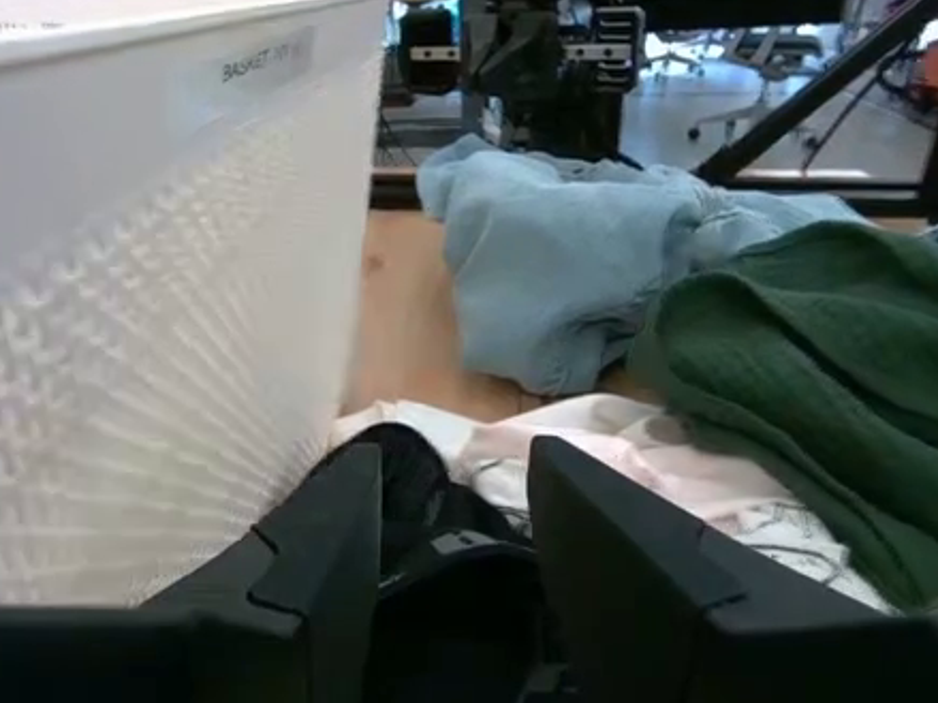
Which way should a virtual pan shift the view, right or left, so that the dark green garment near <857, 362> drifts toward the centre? right
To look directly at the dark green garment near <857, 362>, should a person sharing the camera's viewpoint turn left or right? right
